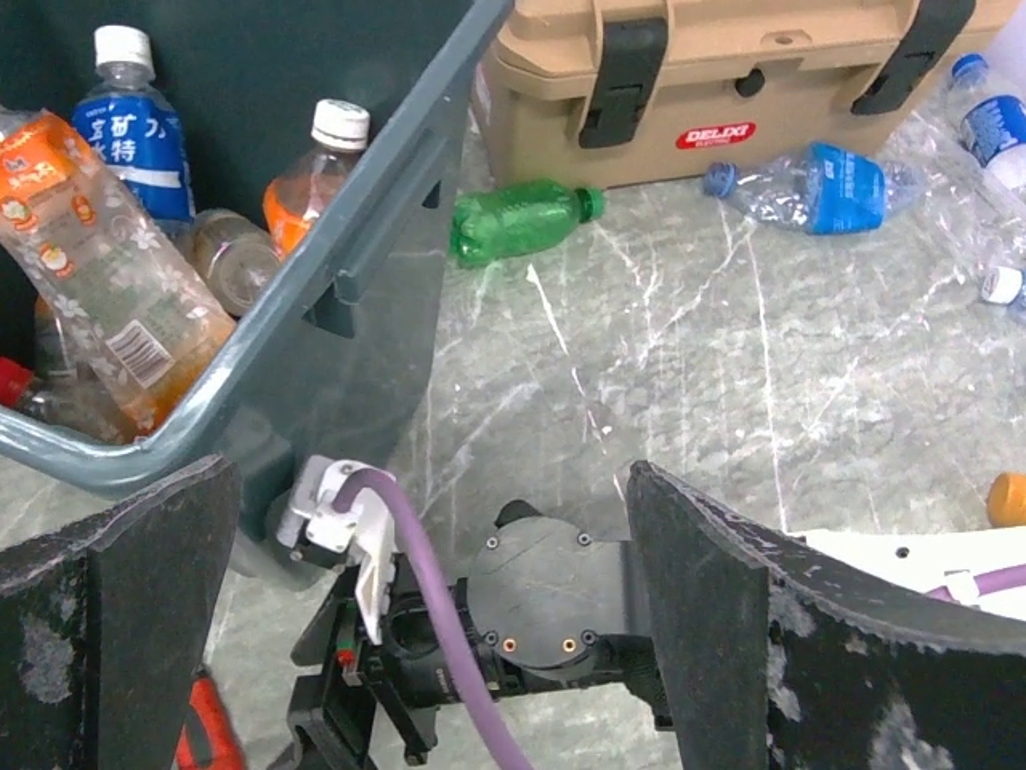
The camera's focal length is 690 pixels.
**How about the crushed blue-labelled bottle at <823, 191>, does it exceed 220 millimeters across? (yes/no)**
no

